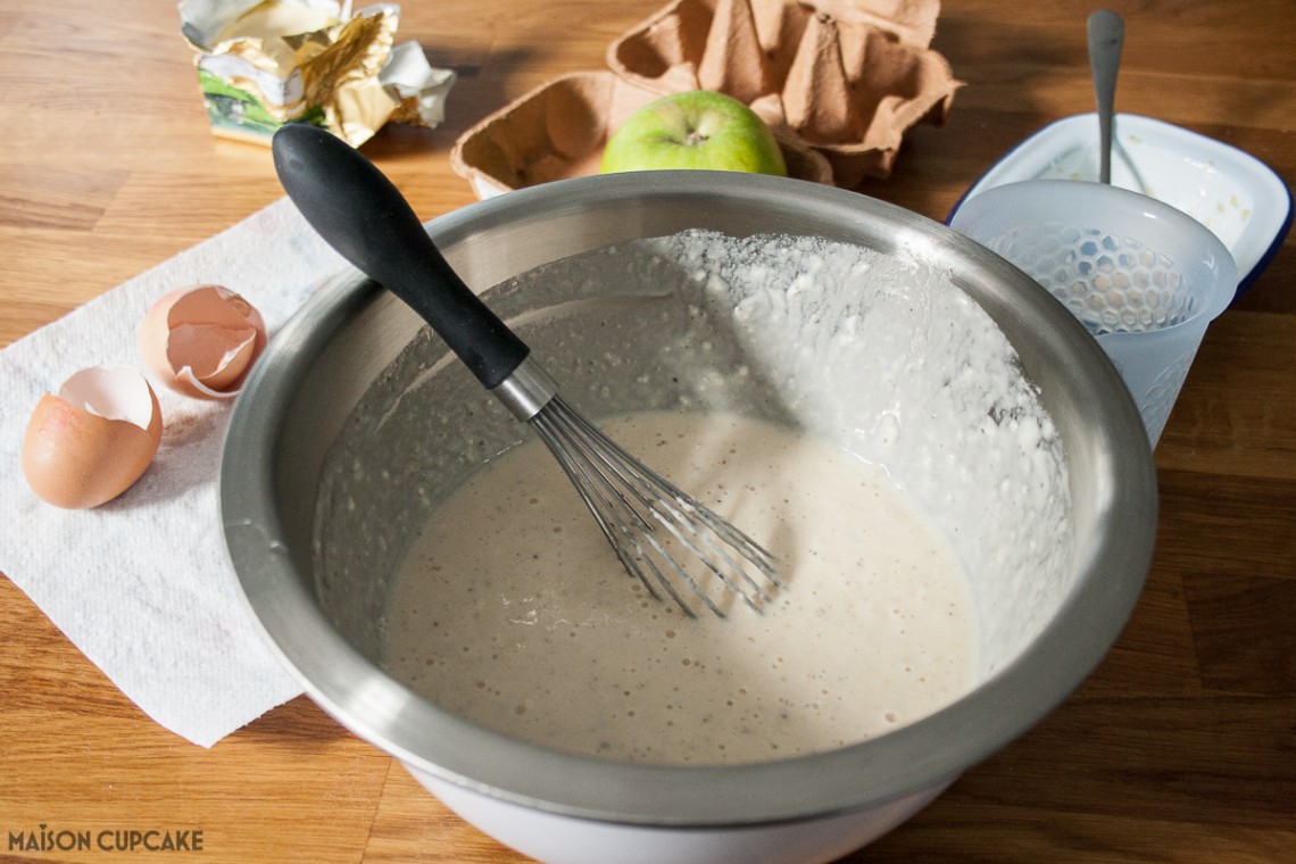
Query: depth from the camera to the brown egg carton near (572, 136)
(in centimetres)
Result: The camera is separated from the brown egg carton near (572, 136) by 73.5 centimetres.
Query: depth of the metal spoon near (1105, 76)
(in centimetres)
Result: The camera is separated from the metal spoon near (1105, 76) by 68.7 centimetres.
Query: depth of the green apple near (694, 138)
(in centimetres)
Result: The camera is separated from the green apple near (694, 138) by 66.3 centimetres.
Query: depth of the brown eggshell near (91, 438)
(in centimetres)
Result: The camera is separated from the brown eggshell near (91, 438) by 57.6 centimetres.
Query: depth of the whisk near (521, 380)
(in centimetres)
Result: The camera is separated from the whisk near (521, 380) by 51.4 centimetres.
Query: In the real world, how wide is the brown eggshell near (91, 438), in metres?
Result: The real-world width of the brown eggshell near (91, 438) is close to 0.041 metres.
